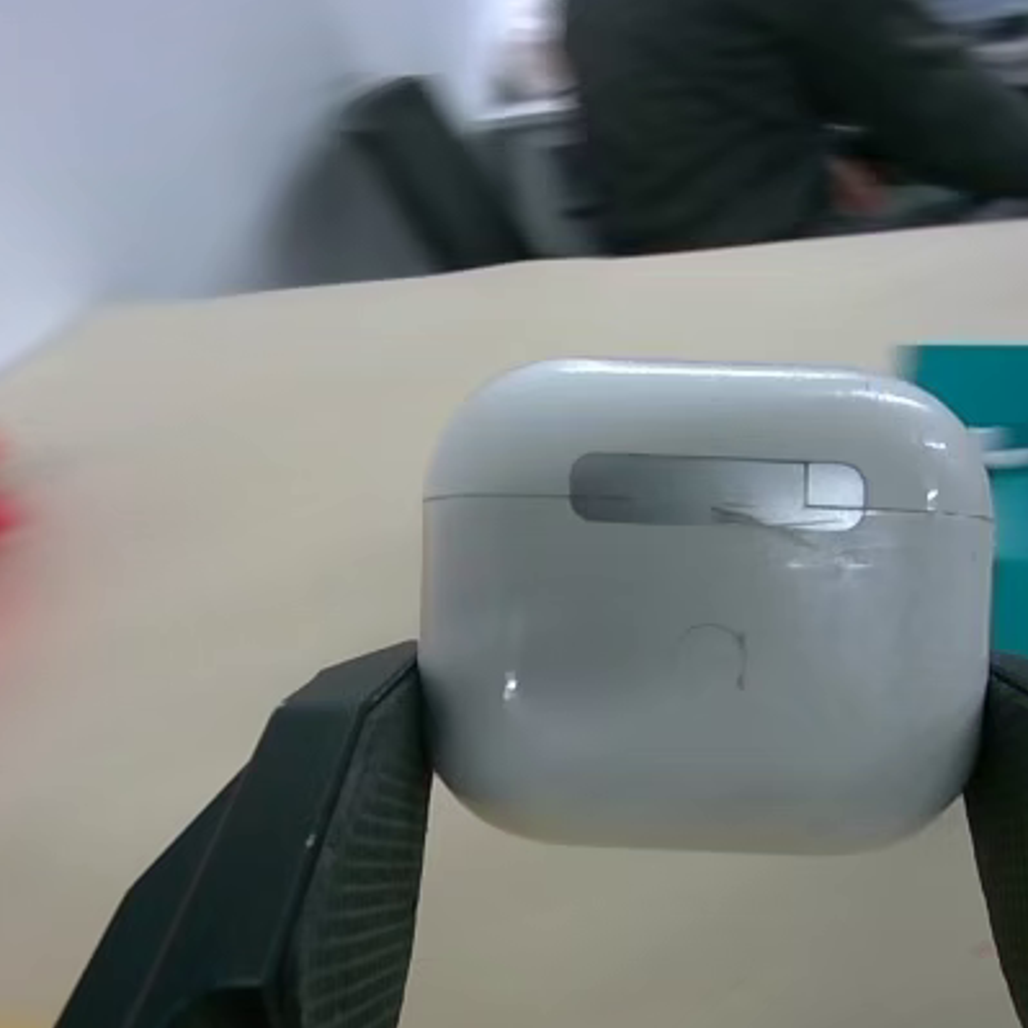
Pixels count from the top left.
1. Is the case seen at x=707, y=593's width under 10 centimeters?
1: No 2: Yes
2
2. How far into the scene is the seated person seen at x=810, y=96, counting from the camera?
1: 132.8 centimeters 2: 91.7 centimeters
2
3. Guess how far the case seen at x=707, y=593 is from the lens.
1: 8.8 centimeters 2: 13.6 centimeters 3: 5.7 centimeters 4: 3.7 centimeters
1
